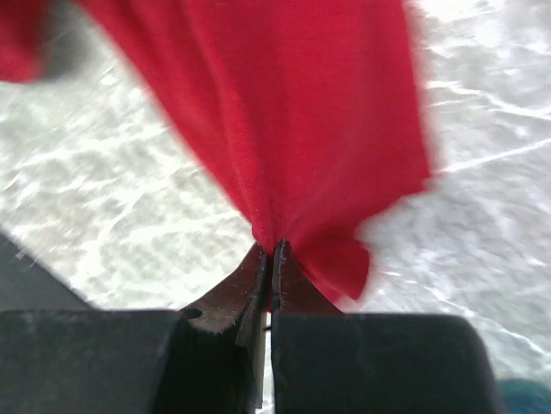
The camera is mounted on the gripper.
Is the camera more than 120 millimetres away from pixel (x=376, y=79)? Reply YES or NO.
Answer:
YES
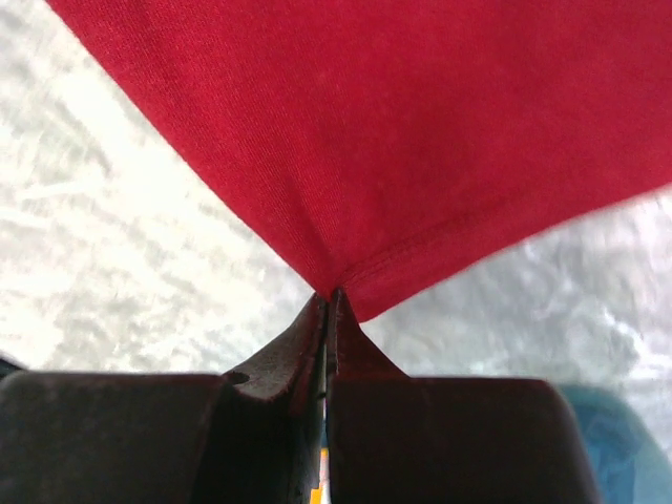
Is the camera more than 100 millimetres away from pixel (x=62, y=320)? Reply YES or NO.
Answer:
YES
